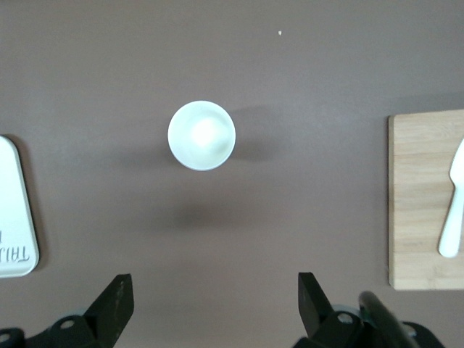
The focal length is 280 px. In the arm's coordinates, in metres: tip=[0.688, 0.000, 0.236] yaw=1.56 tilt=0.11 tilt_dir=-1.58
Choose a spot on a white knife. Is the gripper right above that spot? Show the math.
White knife: at (448, 248)
Where the gripper would land: (242, 197)
Error right in the picture ≈ 0.274 m
Error up in the picture ≈ -0.064 m
Picture right, in the arm's axes = (cos(yaw), sin(yaw)) = (cos(1.56), sin(1.56)) = (0.011, 1.000)
Picture up, in the arm's axes = (-sin(yaw), cos(yaw)) = (-1.000, 0.011)
Move = error right · picture right + error up · picture up = 0.274 · (0.011, 1.000) + (-0.064) · (-1.000, 0.011) = (0.067, 0.273) m
Goal = tip + move = (0.688, 0.000) + (0.067, 0.273) = (0.755, 0.273) m
Distance to move = √(0.067² + 0.273²) = 0.281 m
Lined up (within 0.02 m)? 0.281 ≥ 0.02, so no
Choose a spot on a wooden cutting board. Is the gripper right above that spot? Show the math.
Wooden cutting board: at (424, 141)
Where the gripper would land: (242, 197)
Error right in the picture ≈ 0.235 m
Error up in the picture ≈ 0.077 m
Picture right, in the arm's axes = (cos(yaw), sin(yaw)) = (cos(1.56), sin(1.56)) = (0.011, 1.000)
Picture up, in the arm's axes = (-sin(yaw), cos(yaw)) = (-1.000, 0.011)
Move = error right · picture right + error up · picture up = 0.235 · (0.011, 1.000) + 0.077 · (-1.000, 0.011) = (-0.074, 0.236) m
Goal = tip + move = (0.688, 0.000) + (-0.074, 0.236) = (0.614, 0.236) m
Distance to move = √((-0.074)² + 0.236²) = 0.247 m
Lined up (within 0.02 m)? 0.247 ≥ 0.02, so no
